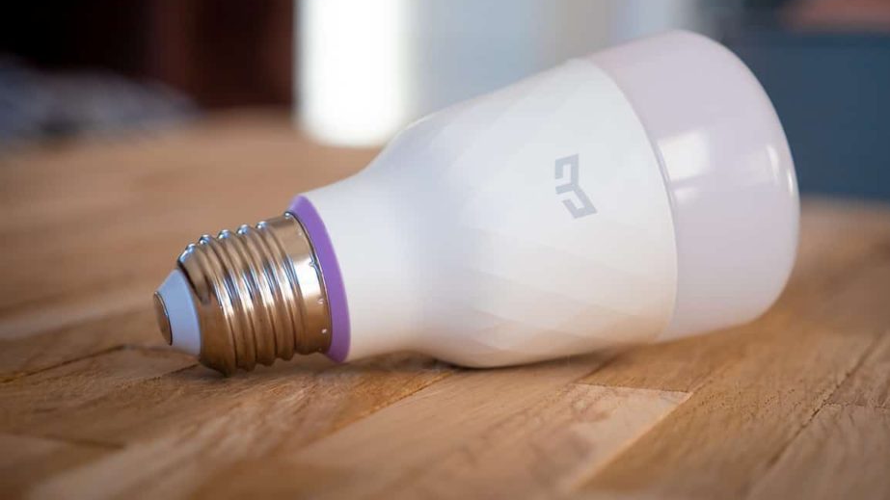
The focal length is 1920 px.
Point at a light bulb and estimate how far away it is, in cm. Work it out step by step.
Position in the image: (521, 224)
Edge pixels: (160, 319), (787, 156)
Apparent size = √((787 − 160)² + (319 − 156)²) = 648 px
True size ≈ 10.5 cm
Distance = focal length × true size ÷ apparent size = 1920 × 10.5 ÷ 648 = 31.1 cm
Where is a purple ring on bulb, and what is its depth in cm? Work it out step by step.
Position in the image: (328, 276)
Edge pixels: (302, 195), (345, 358)
Apparent size = √((345 − 302)² + (358 − 195)²) = 169 px
True size ≈ 2.7 cm
Distance = focal length × true size ÷ apparent size = 1920 × 2.7 ÷ 169 = 30.7 cm
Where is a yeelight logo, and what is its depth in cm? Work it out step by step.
Position in the image: (573, 187)
Edge pixels: (563, 158), (582, 217)
Apparent size = √((582 − 563)² + (217 − 158)²) = 62 px
True size ≈ 1.0 cm
Distance = focal length × true size ÷ apparent size = 1920 × 1.0 ÷ 62 = 31.0 cm
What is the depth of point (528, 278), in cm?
31.0
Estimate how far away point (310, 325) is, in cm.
30.7
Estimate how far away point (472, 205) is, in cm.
30.8
